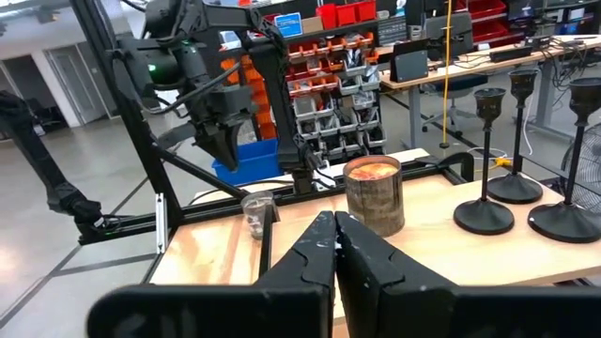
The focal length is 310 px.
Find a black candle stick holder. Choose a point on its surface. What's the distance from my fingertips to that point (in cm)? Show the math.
Where the fingertips would meet: pixel (331, 223), depth ~ 10.9 cm
Black candle stick holder: pixel (483, 217), depth ~ 38.2 cm
Ahead = object depth - fingertip depth = 38.2 - 10.9 = 27.3 cm
Right of the fingertips ~ 21.7 cm
Down from the fingertips ~ 3.9 cm
Straight-line distance = sqrt(ahead**2 + right**2 + down**2) = sqrt(27.3**2 + 21.7**2 + 3.9**2) = 35.1 cm
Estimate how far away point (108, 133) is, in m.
5.20
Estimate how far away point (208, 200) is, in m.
0.92
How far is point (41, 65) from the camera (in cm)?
483.8
